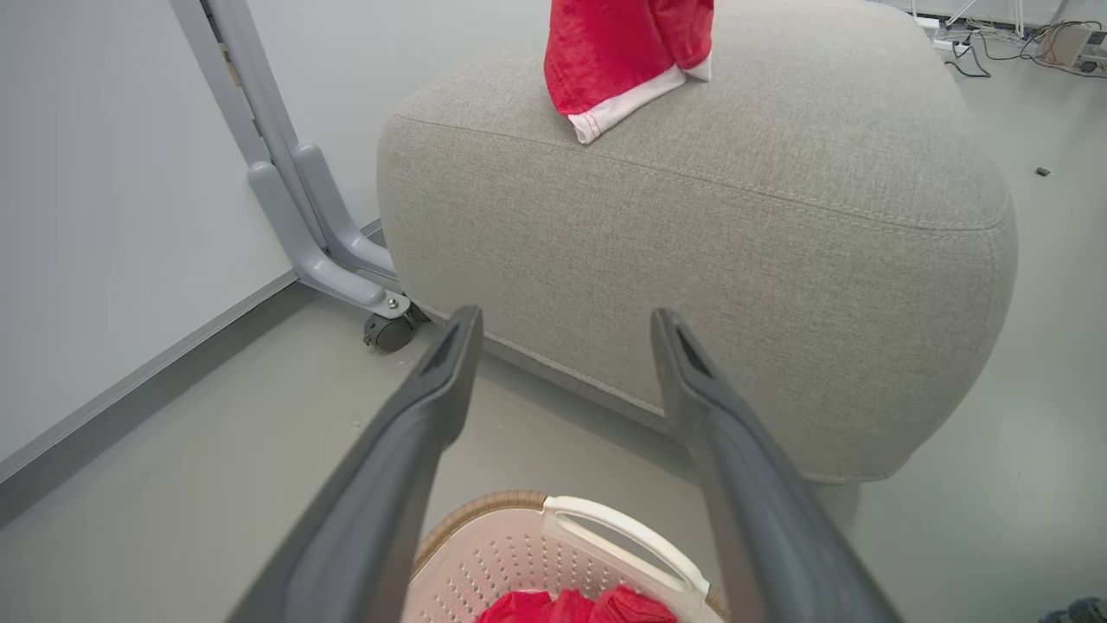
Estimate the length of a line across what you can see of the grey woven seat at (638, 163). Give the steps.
Real span: about 50.5 cm
Endpoints: (431, 86), (1009, 303)
Span in the image = sqrt((1009 - 431)^2 + (303 - 86)^2) = 617 px
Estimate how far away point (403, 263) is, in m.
0.495
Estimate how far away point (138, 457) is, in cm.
50.6
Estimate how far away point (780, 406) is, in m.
0.325
